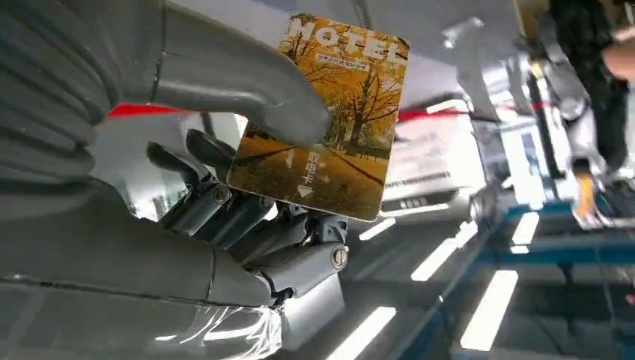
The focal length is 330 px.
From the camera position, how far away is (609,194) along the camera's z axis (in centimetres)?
157.3

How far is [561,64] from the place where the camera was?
1.49 m

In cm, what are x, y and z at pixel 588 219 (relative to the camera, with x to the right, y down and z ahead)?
(134.4, 18.3, 159.4)

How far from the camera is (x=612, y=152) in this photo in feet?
4.78

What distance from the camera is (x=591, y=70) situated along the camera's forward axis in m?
1.56

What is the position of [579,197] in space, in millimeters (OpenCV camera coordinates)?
(1306, 75, 1599)

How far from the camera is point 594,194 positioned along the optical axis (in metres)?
1.59

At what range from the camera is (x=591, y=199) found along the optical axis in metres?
1.59

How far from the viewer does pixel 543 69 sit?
1.54m

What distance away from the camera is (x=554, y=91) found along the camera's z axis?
1.50 m
